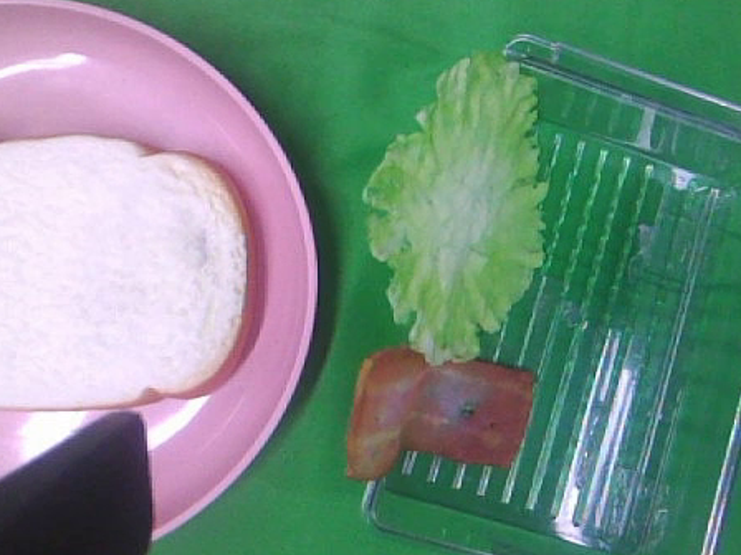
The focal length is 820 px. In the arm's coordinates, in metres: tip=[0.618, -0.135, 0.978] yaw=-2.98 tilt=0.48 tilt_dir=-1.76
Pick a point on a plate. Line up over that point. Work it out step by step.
Plate: at (33, 68)
Where the gripper would land: (375, 396)
Offset right in the image ≈ -0.126 m
Offset up in the image ≈ 0.121 m
Image right, in the arm's axes = (cos(yaw), sin(yaw)) = (cos(-2.98), sin(-2.98)) = (-0.987, -0.161)
Image up, in the arm's axes = (-sin(yaw), cos(yaw)) = (0.161, -0.987)
Move = offset right × image right + offset up × image up = -0.126 × (-0.987, -0.161) + 0.121 × (0.161, -0.987) = (0.144, -0.099) m
Target = tip + move = (0.618, -0.135) + (0.144, -0.099) = (0.762, -0.234) m
Length of the move = √(0.144² + (-0.099)²) = 0.175 m
Lined up before moving (within 0.02 m)? 0.175 ≥ 0.02, so no
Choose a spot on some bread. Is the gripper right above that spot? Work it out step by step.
Bread: at (93, 251)
Where the gripper would land: (375, 396)
Offset right in the image ≈ -0.097 m
Offset up in the image ≈ 0.049 m
Image right, in the arm's axes = (cos(yaw), sin(yaw)) = (cos(-2.98), sin(-2.98)) = (-0.987, -0.161)
Image up, in the arm's axes = (-sin(yaw), cos(yaw)) = (0.161, -0.987)
Move = offset right × image right + offset up × image up = -0.097 × (-0.987, -0.161) + 0.049 × (0.161, -0.987) = (0.104, -0.033) m
Target = tip + move = (0.618, -0.135) + (0.104, -0.033) = (0.722, -0.168) m
Length of the move = √(0.104² + (-0.033)²) = 0.109 m
Lined up (within 0.02 m)? 0.109 ≥ 0.02, so no
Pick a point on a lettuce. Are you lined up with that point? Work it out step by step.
Lettuce: at (454, 194)
Where the gripper would land: (375, 396)
Offset right in the image ≈ 0.029 m
Offset up in the image ≈ 0.069 m
Image right, in the arm's axes = (cos(yaw), sin(yaw)) = (cos(-2.98), sin(-2.98)) = (-0.987, -0.161)
Image up, in the arm's axes = (-sin(yaw), cos(yaw)) = (0.161, -0.987)
Move = offset right × image right + offset up × image up = 0.029 × (-0.987, -0.161) + 0.069 × (0.161, -0.987) = (-0.018, -0.073) m
Target = tip + move = (0.618, -0.135) + (-0.018, -0.073) = (0.600, -0.208) m
Length of the move = √((-0.018)² + (-0.073)²) = 0.075 m
Lined up (within 0.02 m)? 0.075 ≥ 0.02, so no
